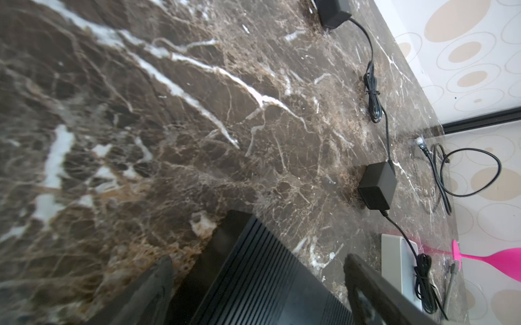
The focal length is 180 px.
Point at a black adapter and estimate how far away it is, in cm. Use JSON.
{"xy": [335, 17], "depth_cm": 22.2}
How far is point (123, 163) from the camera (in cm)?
9.3
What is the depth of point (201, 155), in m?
0.118
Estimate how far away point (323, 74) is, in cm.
22.0
